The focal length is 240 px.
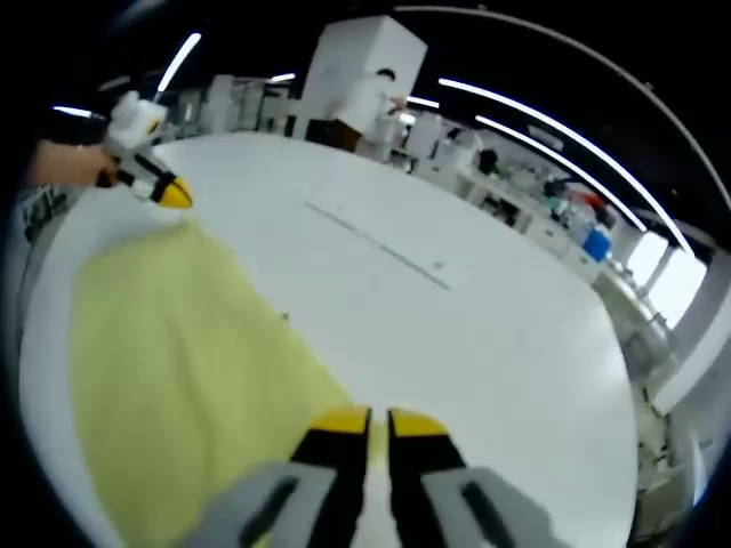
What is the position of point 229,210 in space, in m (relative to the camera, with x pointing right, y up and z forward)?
(-0.233, 0.136, 0.315)

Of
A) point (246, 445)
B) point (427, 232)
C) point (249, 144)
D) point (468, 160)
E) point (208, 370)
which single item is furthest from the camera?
point (468, 160)

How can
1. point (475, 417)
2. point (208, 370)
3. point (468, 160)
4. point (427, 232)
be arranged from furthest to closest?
point (468, 160), point (427, 232), point (475, 417), point (208, 370)

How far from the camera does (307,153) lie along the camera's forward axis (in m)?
0.799

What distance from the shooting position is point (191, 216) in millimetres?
278

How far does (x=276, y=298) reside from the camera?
21.0 centimetres

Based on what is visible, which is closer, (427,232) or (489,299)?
(489,299)

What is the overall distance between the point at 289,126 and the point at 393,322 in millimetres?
3717

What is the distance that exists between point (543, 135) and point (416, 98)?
355.3 centimetres

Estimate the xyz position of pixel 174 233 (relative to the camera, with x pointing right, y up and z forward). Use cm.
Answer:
(-27.0, 8.4, 23.1)

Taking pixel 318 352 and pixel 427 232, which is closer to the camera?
pixel 318 352

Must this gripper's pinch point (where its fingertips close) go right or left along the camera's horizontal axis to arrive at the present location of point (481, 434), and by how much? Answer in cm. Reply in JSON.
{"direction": "right", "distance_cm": 7.4}

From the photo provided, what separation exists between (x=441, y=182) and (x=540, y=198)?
4.280 meters

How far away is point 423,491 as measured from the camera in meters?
0.050

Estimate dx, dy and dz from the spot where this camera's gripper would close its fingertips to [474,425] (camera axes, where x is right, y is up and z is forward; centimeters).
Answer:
(6.9, -5.0, 3.5)

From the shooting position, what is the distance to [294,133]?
100.36 inches

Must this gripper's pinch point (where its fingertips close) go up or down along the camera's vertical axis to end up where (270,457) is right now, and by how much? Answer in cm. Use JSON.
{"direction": "down", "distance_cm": 3.7}

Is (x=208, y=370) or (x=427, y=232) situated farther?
(x=427, y=232)

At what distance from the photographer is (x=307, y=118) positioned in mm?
2352

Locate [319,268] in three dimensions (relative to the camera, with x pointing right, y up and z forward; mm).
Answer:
(-62, 30, 261)

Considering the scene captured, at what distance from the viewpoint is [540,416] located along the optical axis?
7.03 inches

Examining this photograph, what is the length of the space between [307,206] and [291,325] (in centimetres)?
27.6

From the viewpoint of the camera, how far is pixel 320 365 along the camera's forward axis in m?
0.167

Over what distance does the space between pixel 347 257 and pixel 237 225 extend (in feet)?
0.552

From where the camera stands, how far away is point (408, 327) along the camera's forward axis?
0.755ft

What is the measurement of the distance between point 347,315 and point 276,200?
289 mm

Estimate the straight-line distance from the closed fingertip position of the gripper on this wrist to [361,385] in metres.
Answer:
0.048
